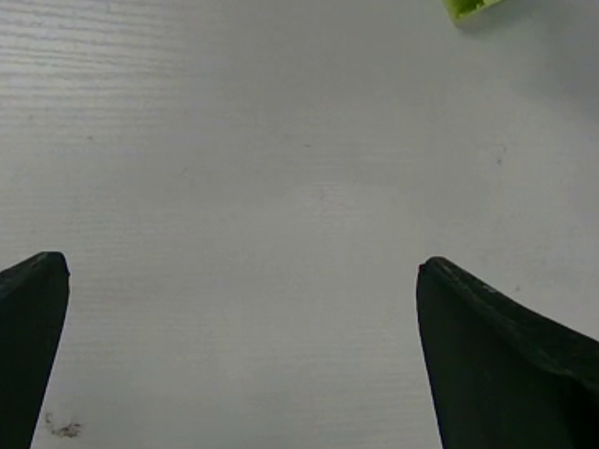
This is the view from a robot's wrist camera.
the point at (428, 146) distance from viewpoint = 32.8 cm
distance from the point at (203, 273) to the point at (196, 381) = 5.0 cm
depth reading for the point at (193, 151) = 29.4 cm
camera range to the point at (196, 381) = 29.5 cm
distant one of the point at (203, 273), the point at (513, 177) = the point at (513, 177)
